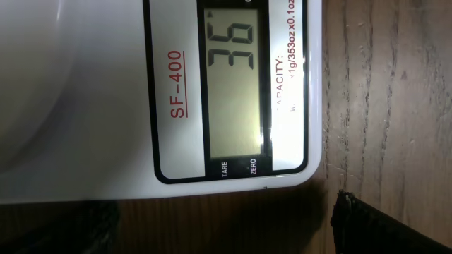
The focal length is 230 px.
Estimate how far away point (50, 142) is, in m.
0.079
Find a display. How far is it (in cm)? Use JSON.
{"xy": [229, 23], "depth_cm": 8.3}
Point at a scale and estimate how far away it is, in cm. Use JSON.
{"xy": [174, 113], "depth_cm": 8.3}
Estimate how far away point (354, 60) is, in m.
0.102
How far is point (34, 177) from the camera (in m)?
0.080
